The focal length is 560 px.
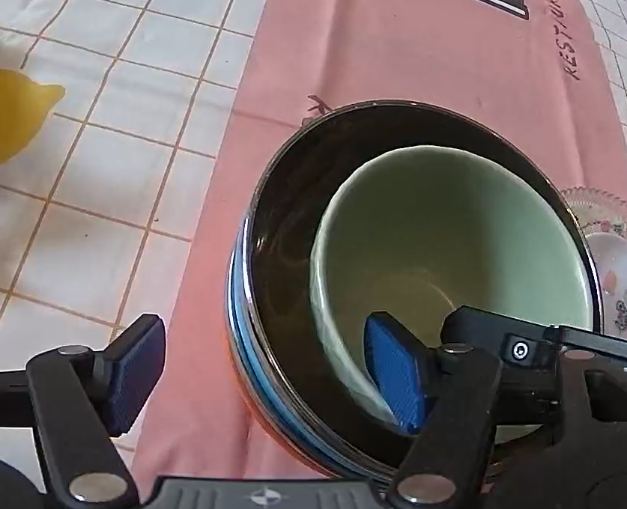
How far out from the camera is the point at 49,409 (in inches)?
3.02

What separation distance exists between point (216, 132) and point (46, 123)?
8.7 centimetres

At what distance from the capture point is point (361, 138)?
6.76 inches

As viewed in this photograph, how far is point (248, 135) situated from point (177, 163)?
0.04 meters

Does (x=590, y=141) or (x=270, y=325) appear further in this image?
(x=590, y=141)

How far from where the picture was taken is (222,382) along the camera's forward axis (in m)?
0.22

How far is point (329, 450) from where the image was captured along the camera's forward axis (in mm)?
134

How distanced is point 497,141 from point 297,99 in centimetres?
14.3

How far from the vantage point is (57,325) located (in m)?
0.21

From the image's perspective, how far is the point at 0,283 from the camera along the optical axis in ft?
0.69

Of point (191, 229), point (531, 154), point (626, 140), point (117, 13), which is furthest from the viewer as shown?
point (626, 140)

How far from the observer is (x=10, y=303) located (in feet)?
0.68

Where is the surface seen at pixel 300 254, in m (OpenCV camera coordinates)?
(-0.004, 0.000, 0.156)

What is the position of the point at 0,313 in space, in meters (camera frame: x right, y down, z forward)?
(-0.128, 0.027, 0.205)

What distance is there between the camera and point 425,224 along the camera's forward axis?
0.598 ft

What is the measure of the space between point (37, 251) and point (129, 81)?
4.20 inches

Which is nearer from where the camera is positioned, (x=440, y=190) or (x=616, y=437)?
(x=616, y=437)

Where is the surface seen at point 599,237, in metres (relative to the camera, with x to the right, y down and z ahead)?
(0.167, -0.006, 0.296)

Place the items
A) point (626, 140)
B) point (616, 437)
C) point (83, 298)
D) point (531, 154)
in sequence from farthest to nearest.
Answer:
point (626, 140), point (531, 154), point (83, 298), point (616, 437)

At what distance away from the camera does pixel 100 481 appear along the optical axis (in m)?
0.06

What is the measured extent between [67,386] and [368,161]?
0.389 feet
